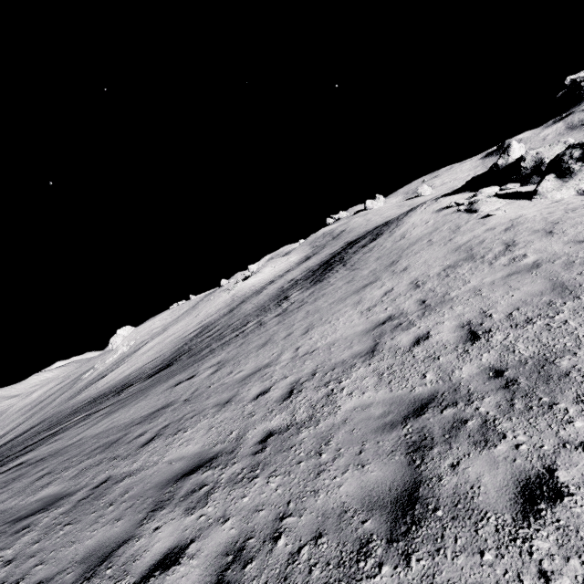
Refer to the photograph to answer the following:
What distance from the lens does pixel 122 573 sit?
3617 millimetres

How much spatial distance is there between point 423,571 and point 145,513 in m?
4.29

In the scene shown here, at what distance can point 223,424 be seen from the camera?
22.4 feet

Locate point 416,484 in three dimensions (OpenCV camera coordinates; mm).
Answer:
(1370, 2122, 3211)

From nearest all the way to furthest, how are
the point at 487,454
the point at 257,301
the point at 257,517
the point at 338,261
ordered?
the point at 487,454
the point at 257,517
the point at 338,261
the point at 257,301

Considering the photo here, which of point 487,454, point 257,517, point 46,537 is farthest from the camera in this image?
point 46,537

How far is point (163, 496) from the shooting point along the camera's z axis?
4922 millimetres

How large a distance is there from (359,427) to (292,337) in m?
6.46

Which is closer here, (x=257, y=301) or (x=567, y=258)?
(x=567, y=258)

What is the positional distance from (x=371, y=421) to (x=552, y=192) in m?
15.1

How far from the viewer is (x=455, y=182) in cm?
6794

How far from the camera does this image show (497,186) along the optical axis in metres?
17.6

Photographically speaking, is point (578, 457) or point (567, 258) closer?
point (578, 457)

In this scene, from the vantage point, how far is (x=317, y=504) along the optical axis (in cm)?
350

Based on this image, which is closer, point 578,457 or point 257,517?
point 578,457

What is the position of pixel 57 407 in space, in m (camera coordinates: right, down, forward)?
(-29.55, 14.52, 36.72)

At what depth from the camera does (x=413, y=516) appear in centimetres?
288

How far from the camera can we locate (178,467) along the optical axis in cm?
578

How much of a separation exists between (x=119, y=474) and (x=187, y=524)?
3.63 meters

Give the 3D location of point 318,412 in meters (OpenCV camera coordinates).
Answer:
(0.50, 2.34, 5.65)

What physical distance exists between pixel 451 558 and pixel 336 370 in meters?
4.59

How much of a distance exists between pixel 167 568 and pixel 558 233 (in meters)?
11.8

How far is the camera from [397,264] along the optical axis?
43.3 feet
